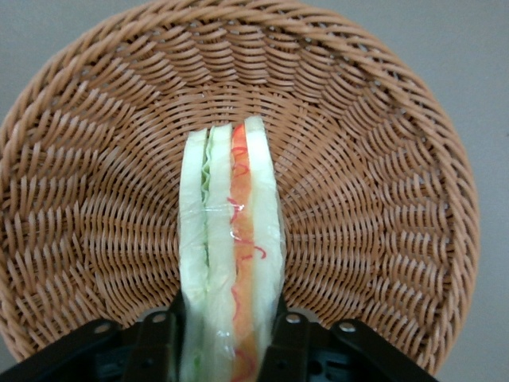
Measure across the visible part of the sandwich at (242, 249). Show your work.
True size ≈ 4.9 cm
Edges: (179, 249), (285, 249)
Size in the image = 285 - 179 = 106 px
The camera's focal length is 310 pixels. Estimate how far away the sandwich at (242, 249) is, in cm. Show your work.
Depth = focal length * true size / size in the image = 310 * 4.9 / 106 = 14.3 cm
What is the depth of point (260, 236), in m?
0.141
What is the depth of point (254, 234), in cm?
14.1
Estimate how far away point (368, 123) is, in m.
0.195
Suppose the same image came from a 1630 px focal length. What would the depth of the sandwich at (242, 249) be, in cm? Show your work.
Depth = focal length * true size / size in the image = 1630 * 4.9 / 106 = 75.3 cm
